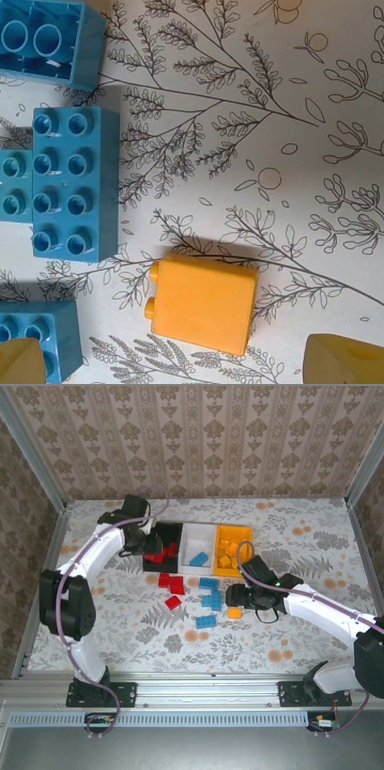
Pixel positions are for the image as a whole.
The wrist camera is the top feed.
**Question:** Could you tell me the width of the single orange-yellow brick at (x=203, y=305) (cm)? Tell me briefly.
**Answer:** roughly 3.9 centimeters

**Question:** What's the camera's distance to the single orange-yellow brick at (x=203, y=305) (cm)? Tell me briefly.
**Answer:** Its depth is about 16.2 centimeters.

